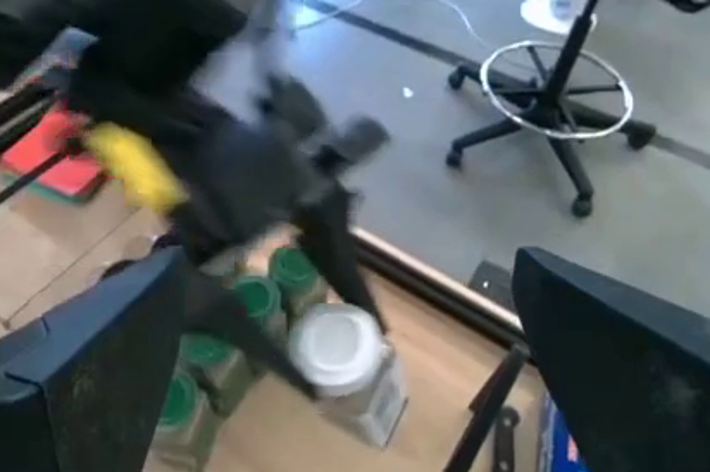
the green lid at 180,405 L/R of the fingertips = Left
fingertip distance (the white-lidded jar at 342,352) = 6.9 in
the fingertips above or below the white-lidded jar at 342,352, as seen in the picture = Above
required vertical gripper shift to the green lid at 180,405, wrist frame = 9.0 in down
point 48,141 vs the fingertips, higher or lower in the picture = Higher
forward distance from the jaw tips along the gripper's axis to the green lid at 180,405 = 8.2 in
